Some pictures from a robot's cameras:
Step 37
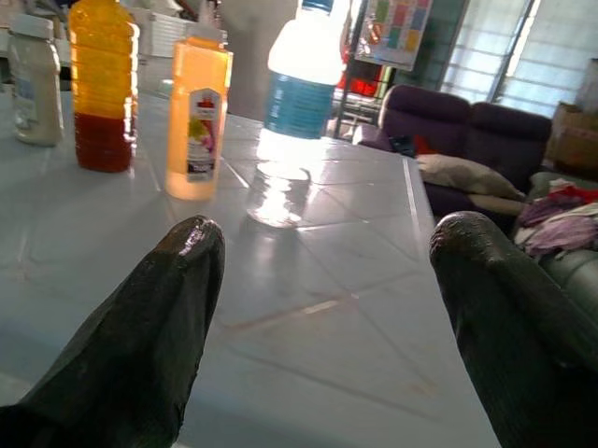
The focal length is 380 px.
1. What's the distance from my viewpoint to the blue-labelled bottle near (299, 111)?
33.1 centimeters
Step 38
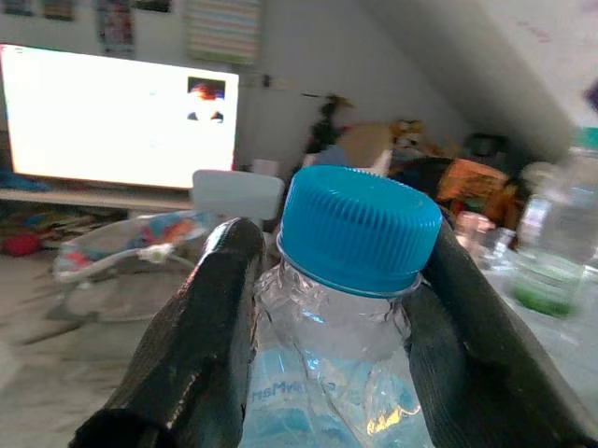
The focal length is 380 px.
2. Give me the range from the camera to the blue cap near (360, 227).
6.4 centimeters
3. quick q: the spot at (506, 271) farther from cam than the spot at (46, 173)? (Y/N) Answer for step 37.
N
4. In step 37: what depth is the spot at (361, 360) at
22.8 centimeters
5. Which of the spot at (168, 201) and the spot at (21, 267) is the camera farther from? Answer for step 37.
the spot at (168, 201)
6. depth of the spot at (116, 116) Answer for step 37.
39.7 centimeters
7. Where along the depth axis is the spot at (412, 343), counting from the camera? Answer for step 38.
8.1 centimeters
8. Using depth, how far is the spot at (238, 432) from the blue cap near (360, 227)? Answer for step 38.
4.2 centimeters
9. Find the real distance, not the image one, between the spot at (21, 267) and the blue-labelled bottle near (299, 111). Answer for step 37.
23.6 centimeters
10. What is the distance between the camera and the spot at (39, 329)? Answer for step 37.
19.9 centimeters
